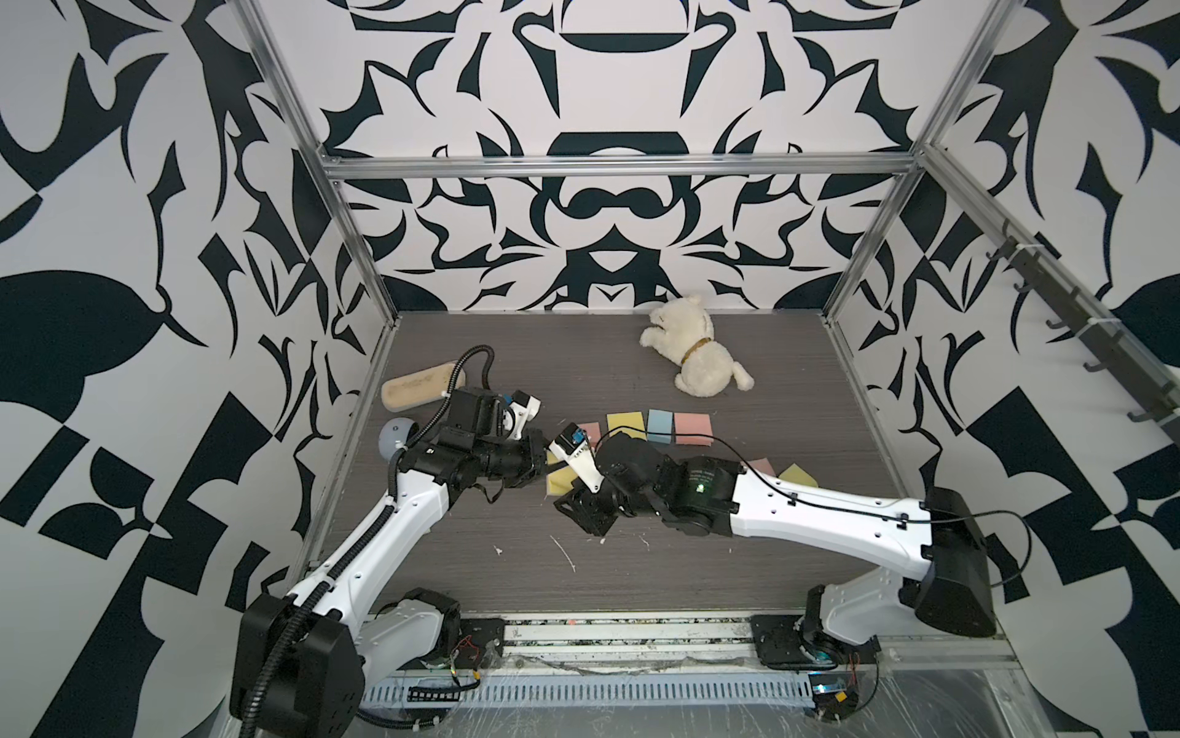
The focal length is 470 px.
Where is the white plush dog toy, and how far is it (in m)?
(682, 331), 1.054 m
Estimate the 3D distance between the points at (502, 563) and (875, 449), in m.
0.803
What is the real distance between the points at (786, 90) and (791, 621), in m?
0.921
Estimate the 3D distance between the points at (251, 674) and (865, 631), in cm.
67.0
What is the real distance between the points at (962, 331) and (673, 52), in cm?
70.7
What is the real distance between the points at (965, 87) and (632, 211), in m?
0.627
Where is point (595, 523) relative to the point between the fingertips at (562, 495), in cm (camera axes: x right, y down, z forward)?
5.0, 0.8, -9.6
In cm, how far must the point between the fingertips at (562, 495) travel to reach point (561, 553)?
19.3
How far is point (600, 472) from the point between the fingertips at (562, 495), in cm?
20.2
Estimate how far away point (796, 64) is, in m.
0.814
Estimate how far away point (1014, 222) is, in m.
0.734
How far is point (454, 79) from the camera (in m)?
0.826
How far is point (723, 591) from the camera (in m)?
0.808
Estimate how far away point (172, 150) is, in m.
0.619
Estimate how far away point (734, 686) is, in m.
0.718
